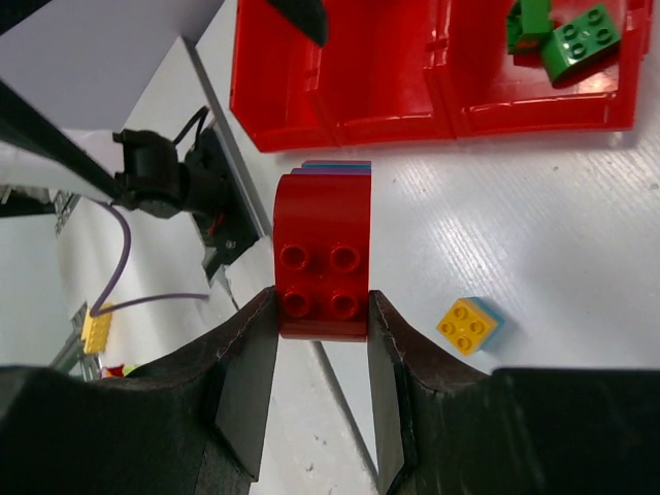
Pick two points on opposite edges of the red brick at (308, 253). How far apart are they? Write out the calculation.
Physical size ≈ 3.1 cm
Endpoints: (273, 253), (368, 255)
Apparent size = √((368 − 273)² + (255 − 253)²) = 95 px
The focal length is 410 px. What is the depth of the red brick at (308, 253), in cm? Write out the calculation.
Depth = focal length × physical size / apparent size = 410 × 3.1 / 95 = 13.4 cm
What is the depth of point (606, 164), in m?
0.288
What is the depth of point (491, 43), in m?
0.338
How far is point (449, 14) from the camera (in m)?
0.284
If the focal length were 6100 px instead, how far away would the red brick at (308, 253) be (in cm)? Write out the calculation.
Depth = focal length × physical size / apparent size = 6100 × 3.1 / 95 = 199.1 cm
